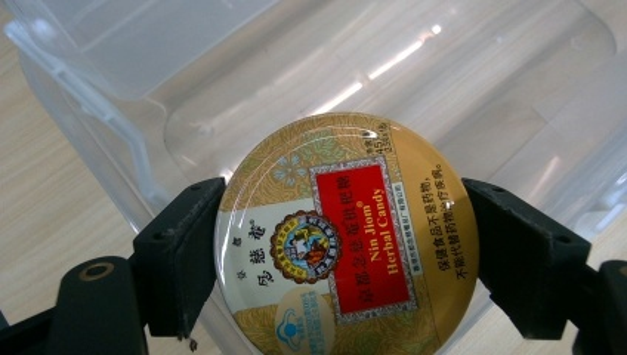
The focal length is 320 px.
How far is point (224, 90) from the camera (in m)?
0.221
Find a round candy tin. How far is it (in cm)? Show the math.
Position in the image: (346, 259)
Endpoints: (216, 233), (476, 233)
Size in pixels = 476 − 216 = 260 px
True size ≈ 6.5 cm
Depth = focal length × true size ÷ size in pixels = 320 × 6.5 ÷ 260 = 8.0 cm
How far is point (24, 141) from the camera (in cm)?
21.3
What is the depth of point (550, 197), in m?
0.212
